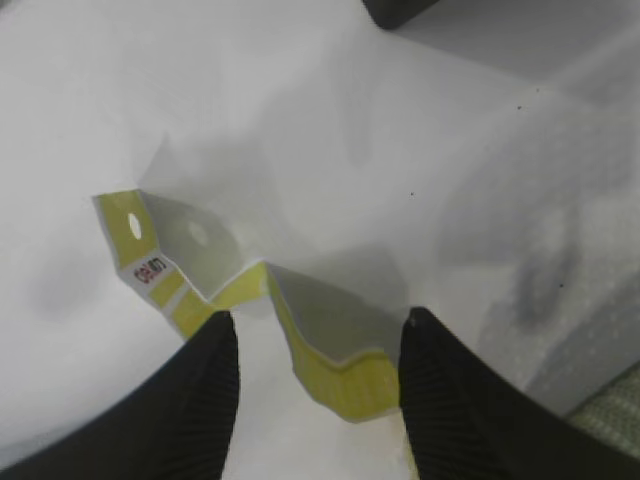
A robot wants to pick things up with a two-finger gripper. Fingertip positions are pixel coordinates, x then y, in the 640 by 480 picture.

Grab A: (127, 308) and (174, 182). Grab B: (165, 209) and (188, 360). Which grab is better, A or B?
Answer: A

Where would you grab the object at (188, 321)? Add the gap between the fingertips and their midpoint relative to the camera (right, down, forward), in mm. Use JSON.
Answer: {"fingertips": [[116, 282], [191, 236]], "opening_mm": 27, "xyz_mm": [-52, 12, 152]}

